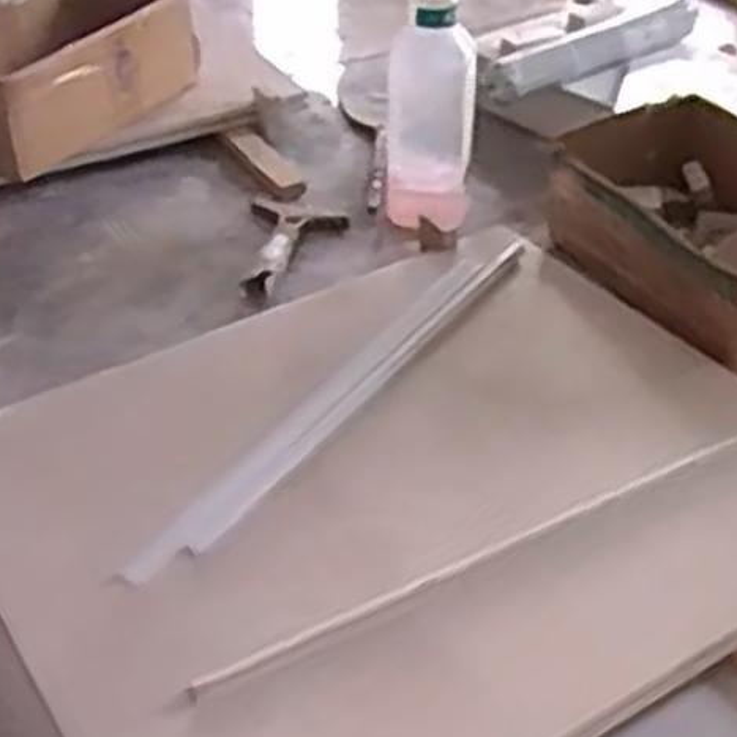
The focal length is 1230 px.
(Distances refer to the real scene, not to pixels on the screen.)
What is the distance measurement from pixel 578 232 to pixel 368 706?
1.703ft

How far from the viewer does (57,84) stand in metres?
1.12

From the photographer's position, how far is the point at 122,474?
0.82 metres

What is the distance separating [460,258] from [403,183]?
0.14 metres

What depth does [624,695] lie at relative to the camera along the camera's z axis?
69.0cm

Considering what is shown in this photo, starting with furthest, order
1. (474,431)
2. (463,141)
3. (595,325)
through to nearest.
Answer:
(463,141), (595,325), (474,431)

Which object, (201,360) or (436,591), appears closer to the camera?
(436,591)

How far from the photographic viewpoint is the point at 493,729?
2.190 feet

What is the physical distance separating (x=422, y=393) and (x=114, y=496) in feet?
0.76

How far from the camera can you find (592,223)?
1.03 m

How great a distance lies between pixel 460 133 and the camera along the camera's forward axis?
111.8 cm

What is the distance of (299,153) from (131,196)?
0.591 ft

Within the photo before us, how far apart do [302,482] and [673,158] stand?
49.9 cm

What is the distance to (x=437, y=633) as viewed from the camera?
0.72 metres

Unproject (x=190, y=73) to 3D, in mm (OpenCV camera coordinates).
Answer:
(-193, -320, 1304)

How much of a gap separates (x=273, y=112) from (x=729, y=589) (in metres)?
0.72

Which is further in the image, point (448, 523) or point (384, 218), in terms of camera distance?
point (384, 218)

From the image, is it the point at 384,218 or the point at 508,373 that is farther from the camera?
the point at 384,218

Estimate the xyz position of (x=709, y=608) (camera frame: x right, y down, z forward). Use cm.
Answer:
(19.6, 13.7, 73.2)

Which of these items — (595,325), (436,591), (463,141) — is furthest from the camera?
(463,141)

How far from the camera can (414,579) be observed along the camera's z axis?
0.74m

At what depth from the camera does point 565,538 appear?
77.2 centimetres

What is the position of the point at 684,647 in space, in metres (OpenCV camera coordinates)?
(0.177, 0.156, 0.715)
